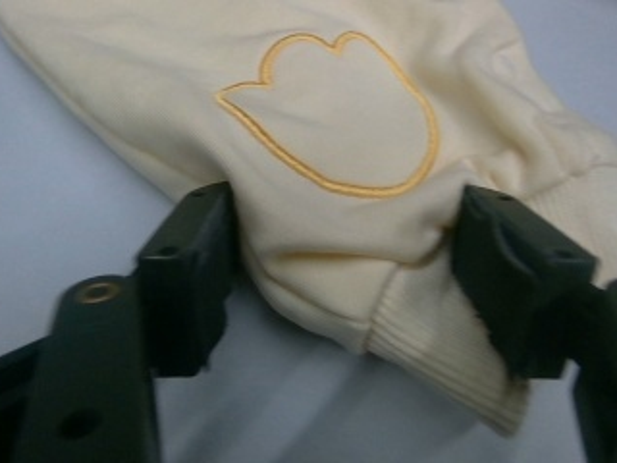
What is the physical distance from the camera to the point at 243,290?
96 mm

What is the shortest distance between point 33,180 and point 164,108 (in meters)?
0.042

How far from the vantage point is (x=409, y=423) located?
96 millimetres

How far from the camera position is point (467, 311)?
0.299 feet

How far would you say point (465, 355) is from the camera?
0.085m

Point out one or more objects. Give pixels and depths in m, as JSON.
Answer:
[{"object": "ribbed cuff", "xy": [430, 348], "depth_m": 0.087}]

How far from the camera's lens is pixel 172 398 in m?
0.093

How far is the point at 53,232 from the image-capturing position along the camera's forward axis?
0.349ft

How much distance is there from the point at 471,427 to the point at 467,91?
90 millimetres

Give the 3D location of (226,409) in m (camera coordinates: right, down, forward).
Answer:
(-0.018, 0.040, 0.093)

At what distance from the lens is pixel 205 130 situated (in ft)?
0.329

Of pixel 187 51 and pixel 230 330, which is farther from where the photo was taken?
pixel 187 51

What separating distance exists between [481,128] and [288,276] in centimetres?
7.1

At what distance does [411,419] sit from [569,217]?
0.065 metres

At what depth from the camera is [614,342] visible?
6.0 centimetres

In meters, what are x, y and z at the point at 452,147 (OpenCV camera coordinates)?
(0.039, -0.023, 0.114)

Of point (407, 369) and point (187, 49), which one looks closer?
point (407, 369)
